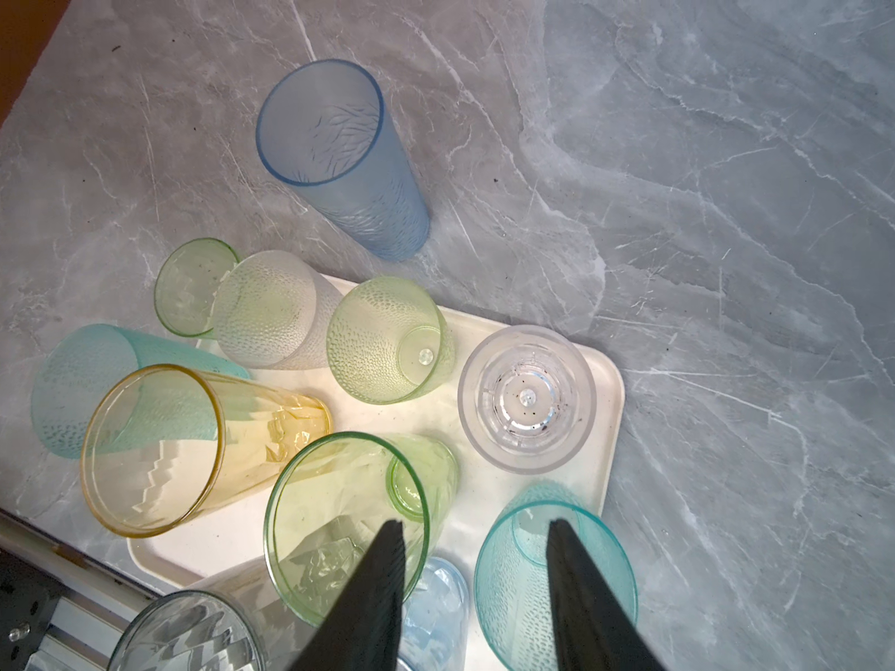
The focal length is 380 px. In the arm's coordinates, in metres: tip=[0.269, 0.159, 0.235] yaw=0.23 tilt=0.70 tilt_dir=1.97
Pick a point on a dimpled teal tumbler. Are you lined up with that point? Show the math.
Dimpled teal tumbler: at (511, 585)
Spot straight below the gripper: (510, 468)
Gap right in the picture: about 0.001 m
Gap up in the picture: about -0.050 m
Picture right, in the arm's axes = (cos(yaw), sin(yaw)) = (cos(0.23), sin(0.23)) = (0.974, 0.228)
Picture up, in the arm's axes = (-sin(yaw), cos(yaw)) = (-0.228, 0.974)
Move = gap right * picture right + gap up * picture up = 0.001 * (0.974, 0.228) + (-0.050) * (-0.228, 0.974) = (0.012, -0.048) m
Goal = tip + move = (0.269, 0.159) + (0.012, -0.048) = (0.281, 0.111) m
Length of the move = sqrt(0.012^2 + (-0.048)^2) = 0.049 m
Lined up (within 0.02 m)? 0.049 >= 0.02, so no
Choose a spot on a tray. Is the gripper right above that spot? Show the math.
Tray: at (216, 541)
Spot straight below the gripper: (510, 468)
Gap right in the picture: about -0.261 m
Gap up in the picture: about -0.070 m
Picture right, in the arm's axes = (cos(yaw), sin(yaw)) = (cos(0.23), sin(0.23)) = (0.974, 0.228)
Picture up, in the arm's axes = (-sin(yaw), cos(yaw)) = (-0.228, 0.974)
Move = gap right * picture right + gap up * picture up = -0.261 * (0.974, 0.228) + (-0.070) * (-0.228, 0.974) = (-0.238, -0.128) m
Goal = tip + move = (0.269, 0.159) + (-0.238, -0.128) = (0.031, 0.031) m
Length of the move = sqrt((-0.238)^2 + (-0.128)^2) = 0.270 m
Lined up (within 0.02 m)? 0.270 >= 0.02, so no
